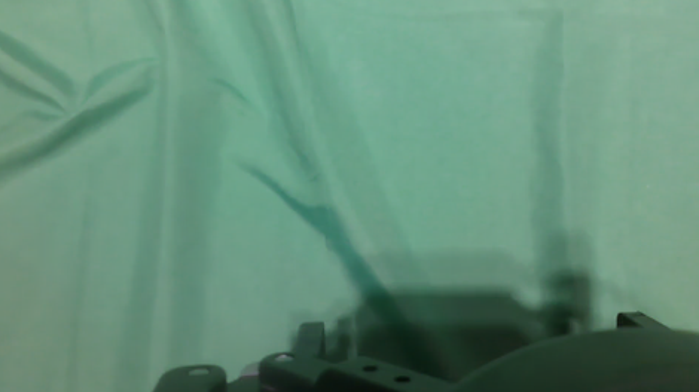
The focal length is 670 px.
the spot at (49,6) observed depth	42.2 centimetres
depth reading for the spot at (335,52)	42.2 centimetres
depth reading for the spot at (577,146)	42.2 centimetres
